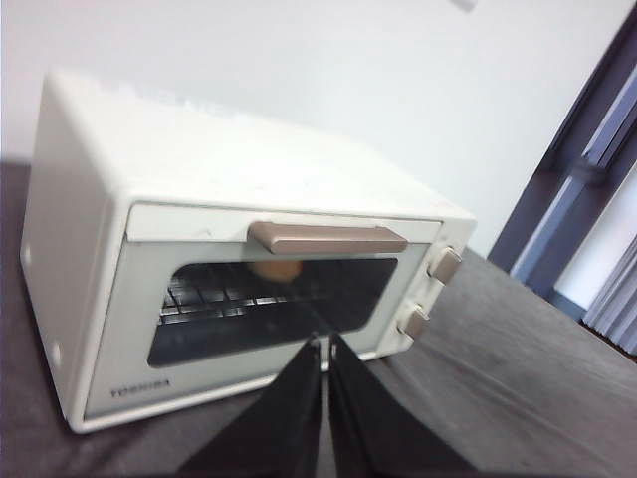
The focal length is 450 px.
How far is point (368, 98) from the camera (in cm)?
98.7
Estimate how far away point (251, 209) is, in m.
0.285
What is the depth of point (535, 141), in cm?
154.2
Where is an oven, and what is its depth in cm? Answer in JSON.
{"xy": [240, 250], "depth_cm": 29.8}
